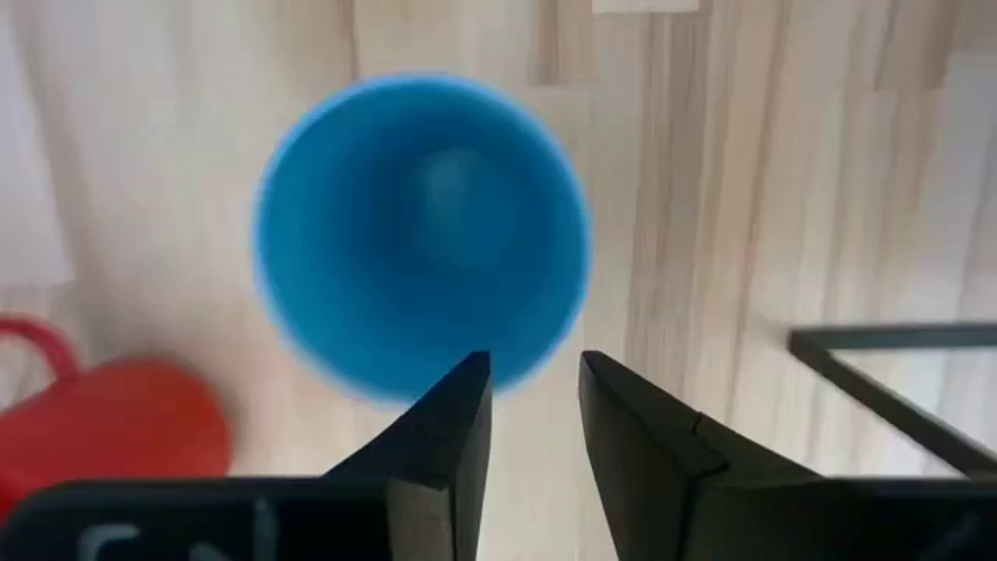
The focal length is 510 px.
1. For someone opposite the camera, to bring the light blue cup seen at (424, 242) closer to the red cup seen at (126, 419), should I say move it to your left or right?
right
2. Should I tell a person facing the camera to turn to their left from the light blue cup seen at (424, 242) to find the red cup seen at (126, 419)?
no
